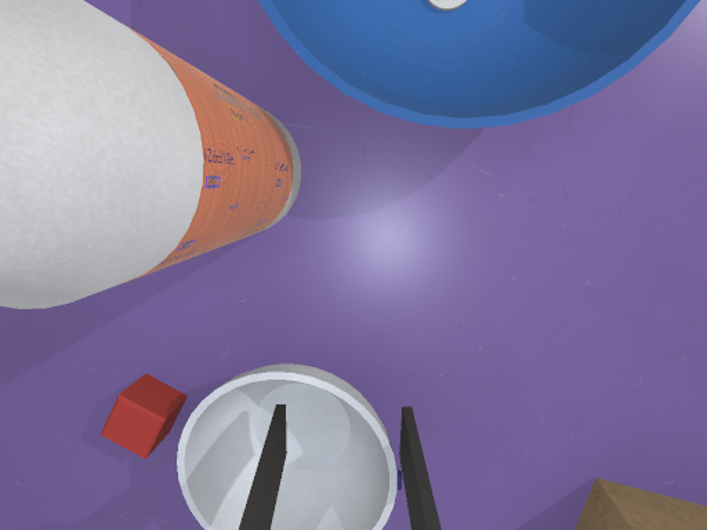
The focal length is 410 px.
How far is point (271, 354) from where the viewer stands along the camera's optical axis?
191 millimetres

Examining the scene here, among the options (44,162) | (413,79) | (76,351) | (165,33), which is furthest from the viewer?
(76,351)

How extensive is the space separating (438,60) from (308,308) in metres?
0.113

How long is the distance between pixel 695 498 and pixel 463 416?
0.365 feet

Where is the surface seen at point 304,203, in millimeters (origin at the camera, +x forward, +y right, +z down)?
(176, -21, -26)

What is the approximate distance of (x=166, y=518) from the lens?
0.213 m

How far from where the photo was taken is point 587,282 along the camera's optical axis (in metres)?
0.173

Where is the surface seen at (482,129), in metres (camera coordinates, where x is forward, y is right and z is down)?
(0.165, 0.051, -0.054)

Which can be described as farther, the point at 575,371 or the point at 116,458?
the point at 116,458

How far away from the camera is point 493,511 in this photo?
19.7 cm

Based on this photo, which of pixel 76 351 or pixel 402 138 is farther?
pixel 76 351

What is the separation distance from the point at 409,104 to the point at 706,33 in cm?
11.9

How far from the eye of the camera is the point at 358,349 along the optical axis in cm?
18.7

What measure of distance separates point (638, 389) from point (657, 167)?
9.4cm

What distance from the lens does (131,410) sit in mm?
176

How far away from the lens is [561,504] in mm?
193

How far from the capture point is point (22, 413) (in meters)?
0.208
